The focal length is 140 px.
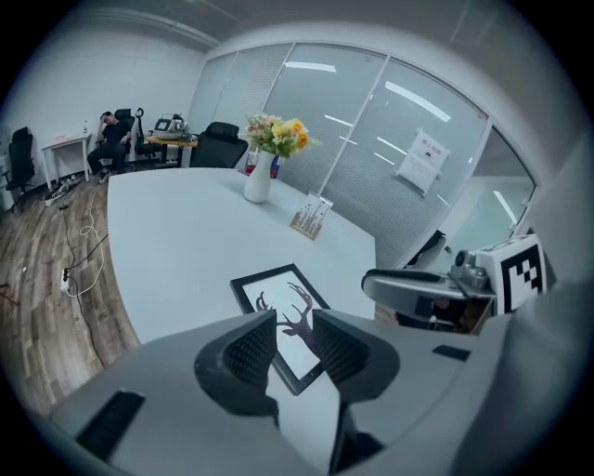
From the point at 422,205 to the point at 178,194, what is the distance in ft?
5.370

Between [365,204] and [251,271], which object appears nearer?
[251,271]

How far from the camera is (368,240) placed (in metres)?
0.758

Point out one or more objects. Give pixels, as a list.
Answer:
- glass wall (391, 150)

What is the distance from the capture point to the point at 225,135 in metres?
1.098

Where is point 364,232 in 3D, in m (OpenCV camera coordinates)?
(0.423, -0.044, 0.827)

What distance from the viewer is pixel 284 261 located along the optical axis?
345 millimetres

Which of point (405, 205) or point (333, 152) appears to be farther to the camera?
point (333, 152)

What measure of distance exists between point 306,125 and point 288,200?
3.535 feet

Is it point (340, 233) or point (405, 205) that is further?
point (405, 205)

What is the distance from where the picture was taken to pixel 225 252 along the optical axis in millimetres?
291

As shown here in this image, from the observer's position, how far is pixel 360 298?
34.0cm

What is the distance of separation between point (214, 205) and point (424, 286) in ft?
1.729

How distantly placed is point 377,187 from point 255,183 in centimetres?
110.6

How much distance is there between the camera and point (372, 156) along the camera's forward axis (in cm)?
104.8

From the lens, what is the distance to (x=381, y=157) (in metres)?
1.015

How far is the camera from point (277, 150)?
0.411 meters

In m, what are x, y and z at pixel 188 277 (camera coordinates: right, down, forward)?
(-0.191, 0.067, 0.207)
